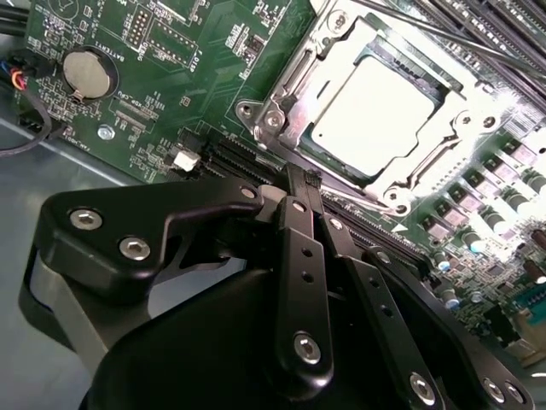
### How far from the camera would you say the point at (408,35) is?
0.132 meters

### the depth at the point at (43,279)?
0.072 meters

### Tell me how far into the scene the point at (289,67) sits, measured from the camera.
0.139 meters

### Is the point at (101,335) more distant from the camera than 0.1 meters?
no

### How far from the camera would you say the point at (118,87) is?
0.152 meters

